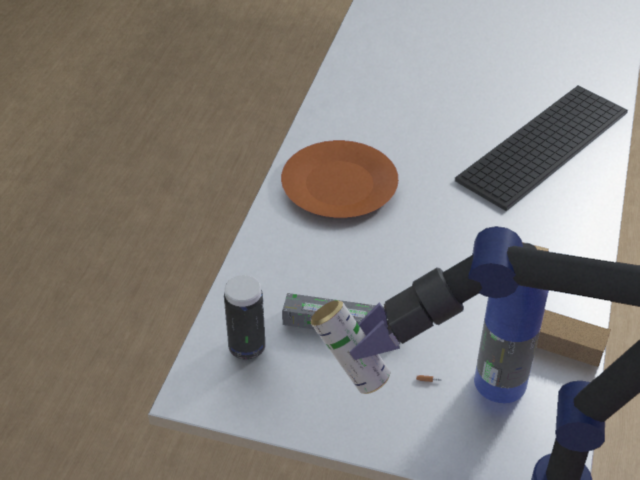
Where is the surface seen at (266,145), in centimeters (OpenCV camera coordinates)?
(-18.6, -32.8, 362.0)

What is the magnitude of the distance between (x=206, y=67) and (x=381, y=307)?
2.638 m

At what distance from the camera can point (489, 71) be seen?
2367 mm

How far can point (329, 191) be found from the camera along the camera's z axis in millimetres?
2068

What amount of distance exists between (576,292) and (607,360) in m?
1.692

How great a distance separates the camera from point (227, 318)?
67.32 inches

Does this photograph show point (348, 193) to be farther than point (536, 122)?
No

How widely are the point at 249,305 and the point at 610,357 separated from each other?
159.6 centimetres

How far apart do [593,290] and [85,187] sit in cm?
242.8

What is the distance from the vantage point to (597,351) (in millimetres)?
1734

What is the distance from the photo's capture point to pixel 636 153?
11.791ft

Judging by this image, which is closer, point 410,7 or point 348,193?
point 348,193

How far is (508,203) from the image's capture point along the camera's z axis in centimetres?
202.9

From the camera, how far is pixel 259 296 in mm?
1681

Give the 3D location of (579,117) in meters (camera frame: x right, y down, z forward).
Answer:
(0.552, -0.261, 2.220)

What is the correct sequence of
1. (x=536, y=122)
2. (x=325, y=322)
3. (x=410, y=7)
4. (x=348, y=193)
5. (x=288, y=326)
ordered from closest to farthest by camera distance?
1. (x=325, y=322)
2. (x=288, y=326)
3. (x=348, y=193)
4. (x=536, y=122)
5. (x=410, y=7)

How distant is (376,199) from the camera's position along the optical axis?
203.9cm
